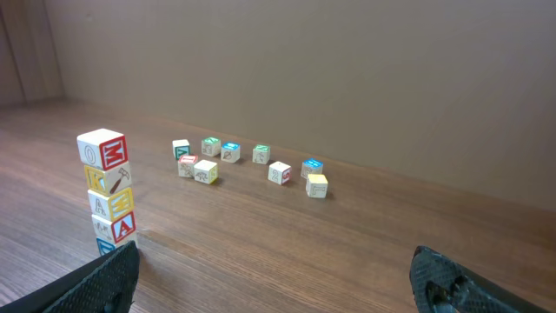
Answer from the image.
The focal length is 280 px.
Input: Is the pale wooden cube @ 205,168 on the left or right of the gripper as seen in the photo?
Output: left
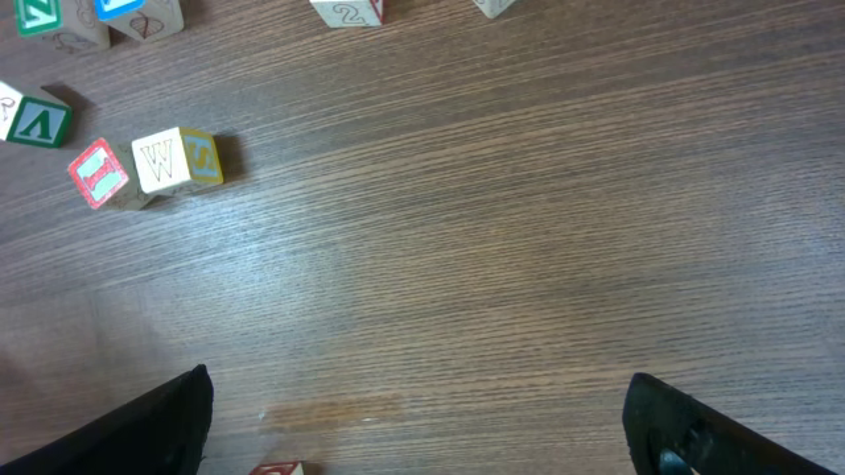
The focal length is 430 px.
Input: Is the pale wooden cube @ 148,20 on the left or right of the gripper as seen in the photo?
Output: left
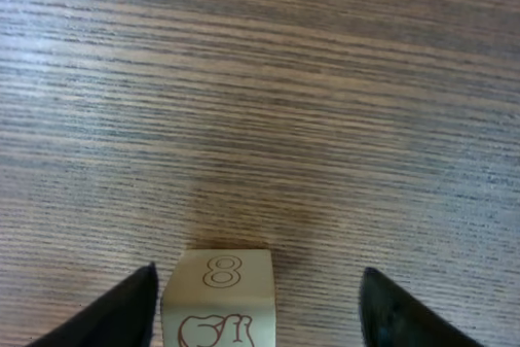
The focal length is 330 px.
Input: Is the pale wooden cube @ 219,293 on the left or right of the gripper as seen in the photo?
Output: left
